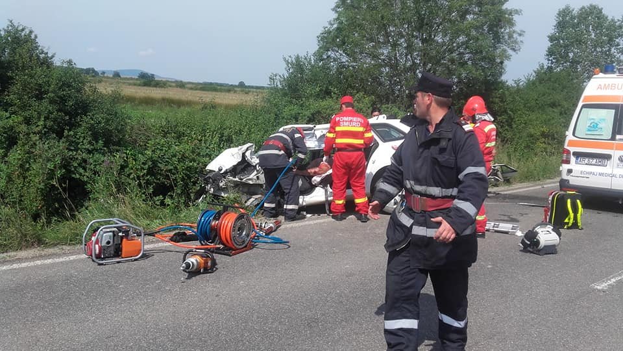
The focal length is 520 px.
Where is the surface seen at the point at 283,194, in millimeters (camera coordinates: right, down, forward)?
(-448, 293, 8219)

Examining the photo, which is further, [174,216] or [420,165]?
[174,216]

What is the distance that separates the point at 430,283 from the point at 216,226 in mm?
2473

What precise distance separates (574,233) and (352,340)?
5.19 m

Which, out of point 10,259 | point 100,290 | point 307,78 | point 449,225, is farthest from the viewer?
point 307,78

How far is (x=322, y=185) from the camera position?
8383 mm

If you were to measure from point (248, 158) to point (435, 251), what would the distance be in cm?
559

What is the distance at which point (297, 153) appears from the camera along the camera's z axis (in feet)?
25.7

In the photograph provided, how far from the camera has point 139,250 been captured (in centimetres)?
570

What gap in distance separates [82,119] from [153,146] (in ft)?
5.99

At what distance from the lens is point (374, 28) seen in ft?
52.3

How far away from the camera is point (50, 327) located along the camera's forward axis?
3979 millimetres

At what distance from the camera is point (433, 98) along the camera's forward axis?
3.25 meters

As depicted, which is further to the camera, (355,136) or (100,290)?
(355,136)

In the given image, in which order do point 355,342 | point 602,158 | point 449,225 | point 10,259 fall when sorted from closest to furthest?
point 449,225, point 355,342, point 10,259, point 602,158

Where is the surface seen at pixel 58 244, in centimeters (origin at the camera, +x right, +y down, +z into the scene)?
(-311, 84, 637)

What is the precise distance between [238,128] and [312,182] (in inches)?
111

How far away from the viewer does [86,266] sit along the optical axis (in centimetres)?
543

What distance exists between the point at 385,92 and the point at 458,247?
569 inches

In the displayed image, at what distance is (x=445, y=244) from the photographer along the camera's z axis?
310cm

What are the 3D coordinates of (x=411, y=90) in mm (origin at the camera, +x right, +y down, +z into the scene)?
(683, -585, 3557)

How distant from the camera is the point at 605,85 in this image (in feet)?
30.6

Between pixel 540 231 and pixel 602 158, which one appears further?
pixel 602 158
